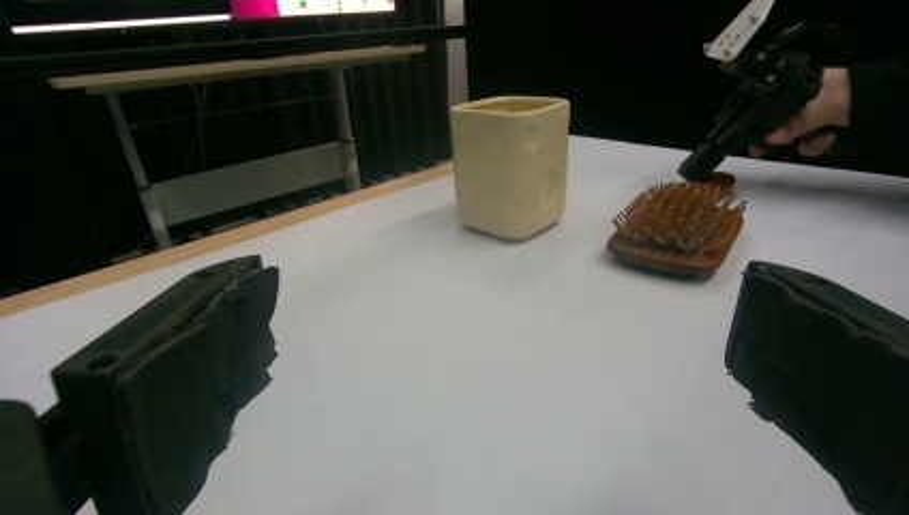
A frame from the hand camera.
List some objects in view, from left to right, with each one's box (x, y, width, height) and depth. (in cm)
wooden desk: [0, 137, 909, 378], 26.7 cm
wooden desk: [49, 45, 375, 204], 157.2 cm
cream ceramic cup: [450, 97, 120, 143], 36.5 cm
wooden hairbrush: [607, 172, 139, 105], 34.0 cm

